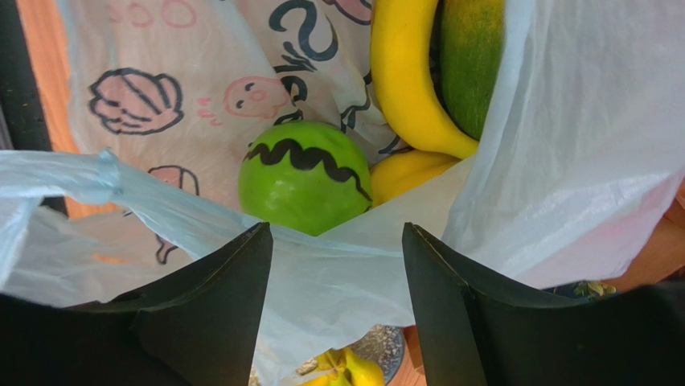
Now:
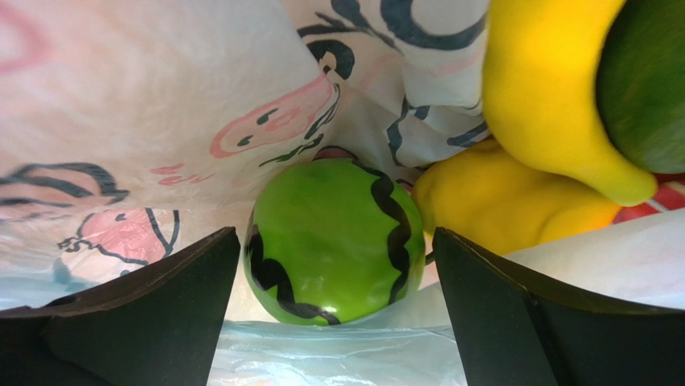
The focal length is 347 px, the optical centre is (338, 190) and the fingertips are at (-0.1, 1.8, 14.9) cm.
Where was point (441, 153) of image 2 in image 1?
[374, 163]
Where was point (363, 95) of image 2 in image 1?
[316, 112]
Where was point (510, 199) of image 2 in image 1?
[417, 172]
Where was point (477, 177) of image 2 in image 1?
[399, 163]
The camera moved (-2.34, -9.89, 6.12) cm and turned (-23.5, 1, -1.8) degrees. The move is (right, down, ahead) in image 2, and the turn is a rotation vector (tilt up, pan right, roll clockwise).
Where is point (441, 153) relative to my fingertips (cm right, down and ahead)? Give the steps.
Match in image 1: (374, 163)
Lens distortion: small
With the camera's turn undone = (374, 163) rotated by (23.5, -1, 1.8) degrees = (375, 7)
Shift in y = 7 - 153 = -146 px
Pixels from centre = 7 - 190 = -183 px
Depth = (focal length * move down - pixels from centre * move ahead) / shift = (347 * (-9.89) - (-183) * 6.12) / (-146) = (-3431.83 - (-1119.96)) / (-146) = -2311.87 / (-146) = 15.8 cm
Right of the camera = (x - centre x) * depth / focal length = (441 - 338) * 15.8 / 347 = 4.7 cm
Down from the camera = (y - centre y) * depth / focal length = (153 - 190) * 15.8 / 347 = -1.7 cm
From the fingertips = (right, down, depth) - fingertips = (4.7, -1.7, 15.8) - (-0.1, 1.8, 14.9) = (4.8, -3.5, 0.9) cm
Would the fingertips close on that exact spot? no
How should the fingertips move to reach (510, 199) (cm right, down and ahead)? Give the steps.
Match in image 1: (417, 172)
Lens distortion: small
With the camera's turn undone = (417, 172) rotated by (23.5, -1, 1.8) degrees = (422, 21)
Shift in y = 21 - 199 = -178 px
Pixels from centre = 21 - 190 = -169 px
Depth = (focal length * move down - pixels from centre * move ahead) / shift = (347 * (-9.89) - (-169) * 6.12) / (-178) = (-3431.83 - (-1034.28)) / (-178) = -2397.55 / (-178) = 13.5 cm
Right of the camera = (x - centre x) * depth / focal length = (510 - 338) * 13.5 / 347 = 6.7 cm
Down from the camera = (y - centre y) * depth / focal length = (199 - 190) * 13.5 / 347 = 0.4 cm
From the fingertips = (right, down, depth) - fingertips = (6.7, 0.4, 13.5) - (-0.1, 1.8, 14.9) = (6.8, -1.4, -1.4) cm
Would the fingertips close on that exact spot? no
